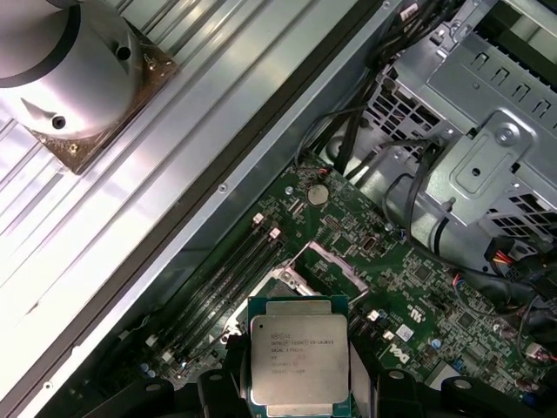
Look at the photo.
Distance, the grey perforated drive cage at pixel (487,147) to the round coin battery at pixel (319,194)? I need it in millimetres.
142 mm
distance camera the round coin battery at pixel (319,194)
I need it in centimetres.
32.8 cm
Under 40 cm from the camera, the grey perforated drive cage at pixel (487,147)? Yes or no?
Yes
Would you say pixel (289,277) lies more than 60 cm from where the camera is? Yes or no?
No
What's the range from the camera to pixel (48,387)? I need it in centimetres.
17.8 cm
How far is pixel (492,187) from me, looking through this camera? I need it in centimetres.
24.8 cm
